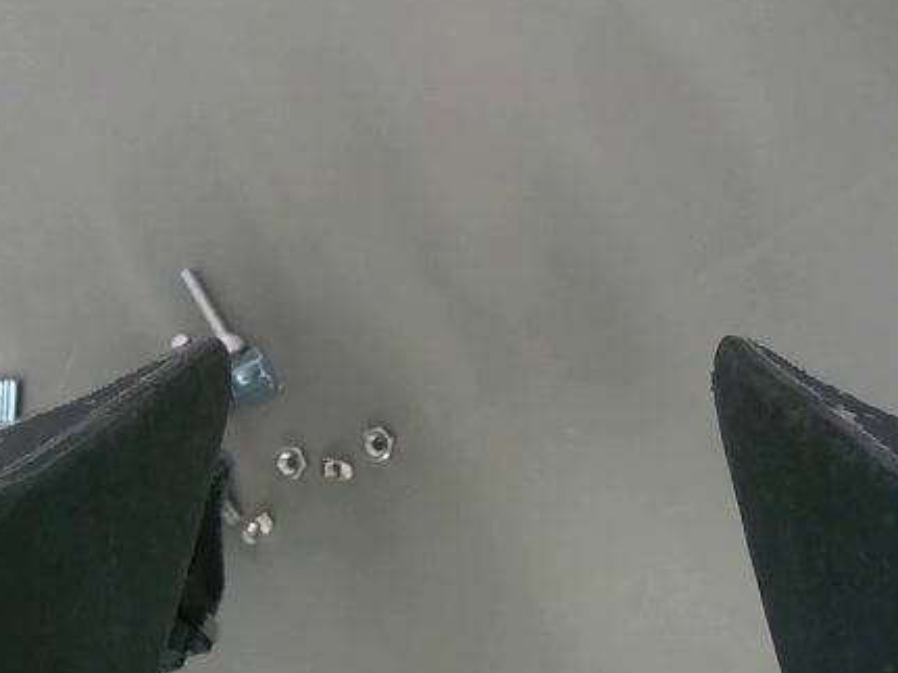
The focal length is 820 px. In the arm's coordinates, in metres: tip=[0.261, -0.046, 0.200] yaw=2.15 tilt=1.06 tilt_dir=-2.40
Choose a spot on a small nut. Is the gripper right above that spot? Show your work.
Small nut: at (376, 444)
Where the gripper would land: (609, 364)
Offset right in the picture ≈ -0.100 m
Offset up in the picture ≈ -0.034 m
Picture right, in the arm's axes = (cos(yaw), sin(yaw)) = (cos(2.15), sin(2.15)) = (-0.547, 0.837)
Picture up, in the arm's axes = (-sin(yaw), cos(yaw)) = (-0.837, -0.547)
Move = offset right · picture right + offset up · picture up = -0.100 · (-0.547, 0.837) + (-0.034) · (-0.837, -0.547) = (0.083, -0.065) m
Goal = tip + move = (0.261, -0.046) + (0.083, -0.065) = (0.344, -0.111) m
Length of the move = √(0.083² + (-0.065)²) = 0.105 m
Lined up (within 0.02 m)? 0.105 ≥ 0.02, so no
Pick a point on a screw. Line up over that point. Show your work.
Screw: at (205, 303)
Where the gripper would land: (609, 364)
Offset right in the picture ≈ -0.184 m
Offset up in the picture ≈ 0.028 m
Picture right, in the arm's axes = (cos(yaw), sin(yaw)) = (cos(2.15), sin(2.15)) = (-0.547, 0.837)
Picture up, in the arm's axes = (-sin(yaw), cos(yaw)) = (-0.837, -0.547)
Move = offset right · picture right + offset up · picture up = -0.184 · (-0.547, 0.837) + 0.028 · (-0.837, -0.547) = (0.077, -0.169) m
Goal = tip + move = (0.261, -0.046) + (0.077, -0.169) = (0.338, -0.215) m
Length of the move = √(0.077² + (-0.169)²) = 0.186 m
Lined up before moving (within 0.02 m)? 0.186 ≥ 0.02, so no
